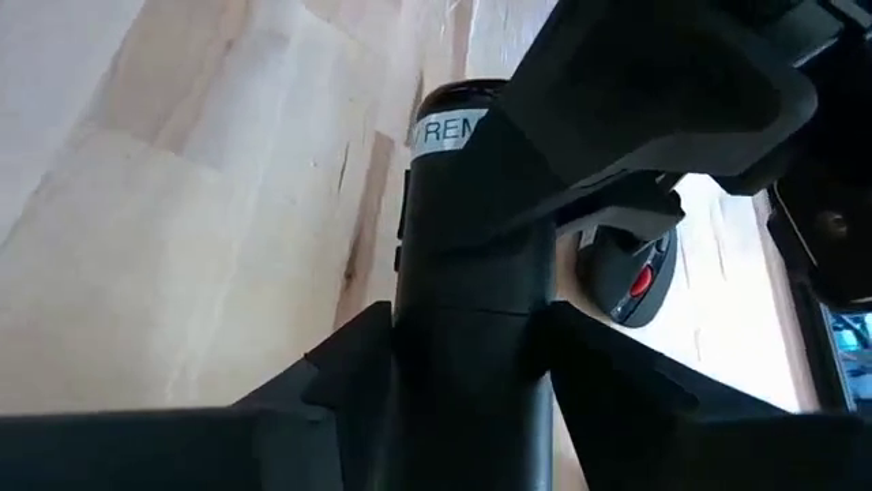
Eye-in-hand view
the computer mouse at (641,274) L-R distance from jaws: 4 in to the right
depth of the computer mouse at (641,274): 9 in
